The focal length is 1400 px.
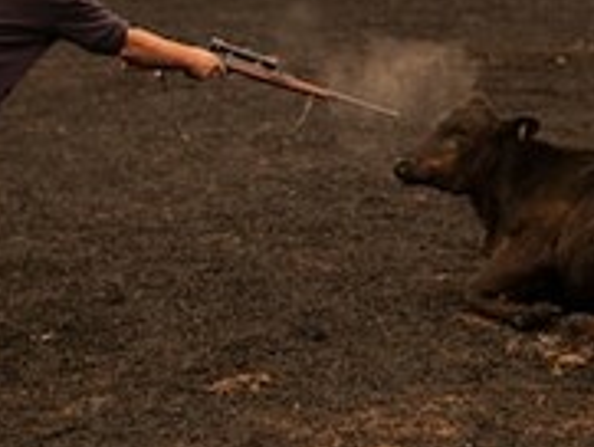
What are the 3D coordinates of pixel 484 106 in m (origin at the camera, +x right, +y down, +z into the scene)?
(1.07, -0.67, 8.00)

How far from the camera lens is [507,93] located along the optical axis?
545 inches

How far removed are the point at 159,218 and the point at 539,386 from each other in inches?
179

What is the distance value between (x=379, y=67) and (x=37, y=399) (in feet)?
32.1

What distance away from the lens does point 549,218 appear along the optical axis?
7.48 meters

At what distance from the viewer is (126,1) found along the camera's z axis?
63.0ft

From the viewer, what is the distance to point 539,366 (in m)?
6.61

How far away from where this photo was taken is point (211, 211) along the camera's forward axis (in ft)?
34.0

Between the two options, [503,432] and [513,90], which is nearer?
[503,432]

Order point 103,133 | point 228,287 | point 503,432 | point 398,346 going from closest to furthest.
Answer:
point 503,432 → point 398,346 → point 228,287 → point 103,133

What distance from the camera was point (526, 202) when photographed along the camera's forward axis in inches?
302

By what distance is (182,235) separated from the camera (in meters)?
9.74

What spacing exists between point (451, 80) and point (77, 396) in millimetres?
8759

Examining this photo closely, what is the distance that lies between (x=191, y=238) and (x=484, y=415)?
13.5ft

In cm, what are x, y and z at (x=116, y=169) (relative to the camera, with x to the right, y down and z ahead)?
(-154, -47, 1193)

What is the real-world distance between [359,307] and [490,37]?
9445 mm

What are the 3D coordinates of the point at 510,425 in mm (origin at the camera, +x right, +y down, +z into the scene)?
(866, 817, 5750)

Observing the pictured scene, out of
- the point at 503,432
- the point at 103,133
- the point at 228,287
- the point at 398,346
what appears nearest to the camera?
the point at 503,432

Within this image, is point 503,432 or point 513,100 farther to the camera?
point 513,100

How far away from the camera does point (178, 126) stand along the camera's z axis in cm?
1352

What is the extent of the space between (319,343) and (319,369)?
469 mm

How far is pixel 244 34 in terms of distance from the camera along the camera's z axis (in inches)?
663

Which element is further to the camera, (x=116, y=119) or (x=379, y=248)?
(x=116, y=119)
